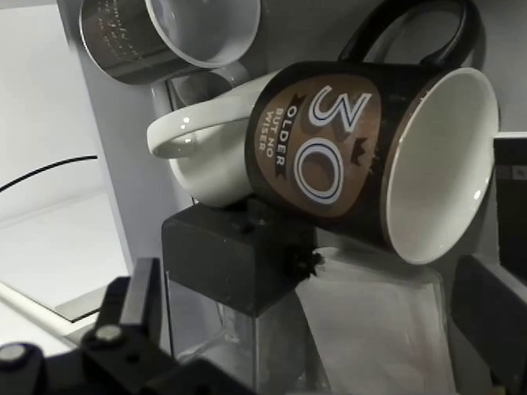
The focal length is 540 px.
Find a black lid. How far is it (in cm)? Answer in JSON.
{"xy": [230, 259], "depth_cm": 35.0}
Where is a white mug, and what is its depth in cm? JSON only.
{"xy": [211, 144], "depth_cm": 33.6}
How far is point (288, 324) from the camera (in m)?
0.385
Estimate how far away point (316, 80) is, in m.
0.259
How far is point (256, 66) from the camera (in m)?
0.377
